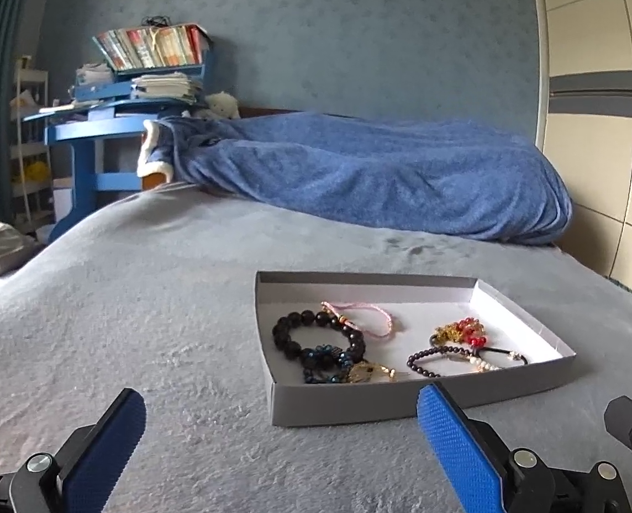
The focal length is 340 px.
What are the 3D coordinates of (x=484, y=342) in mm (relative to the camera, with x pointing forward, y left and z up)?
(316, -178, -84)

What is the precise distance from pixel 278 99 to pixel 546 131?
5.247ft

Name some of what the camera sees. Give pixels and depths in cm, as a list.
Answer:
- shallow grey tray (338,411): 19.4 cm
- grey bedspread (117,328): 26.5 cm
- blue blanket (366,179): 94.6 cm

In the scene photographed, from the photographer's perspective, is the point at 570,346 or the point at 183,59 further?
the point at 183,59

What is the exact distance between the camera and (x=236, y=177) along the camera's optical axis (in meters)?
0.938

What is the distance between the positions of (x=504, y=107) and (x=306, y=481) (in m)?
2.118

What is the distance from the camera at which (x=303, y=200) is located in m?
0.944

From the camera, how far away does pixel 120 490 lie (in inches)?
4.86

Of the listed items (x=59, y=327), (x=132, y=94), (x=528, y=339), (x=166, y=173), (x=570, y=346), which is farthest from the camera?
(x=132, y=94)

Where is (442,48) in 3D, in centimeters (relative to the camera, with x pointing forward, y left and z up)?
(153.7, -71.8, 115.9)

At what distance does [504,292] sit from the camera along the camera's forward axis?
504 mm

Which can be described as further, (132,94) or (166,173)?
(132,94)

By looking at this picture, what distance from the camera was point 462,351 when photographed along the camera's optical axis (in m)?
0.289

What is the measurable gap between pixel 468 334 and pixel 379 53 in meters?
1.689

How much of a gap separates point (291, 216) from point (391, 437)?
2.281ft

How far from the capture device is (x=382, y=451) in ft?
0.595

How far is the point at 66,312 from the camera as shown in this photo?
0.268 metres

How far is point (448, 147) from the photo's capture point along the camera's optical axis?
106.3 cm
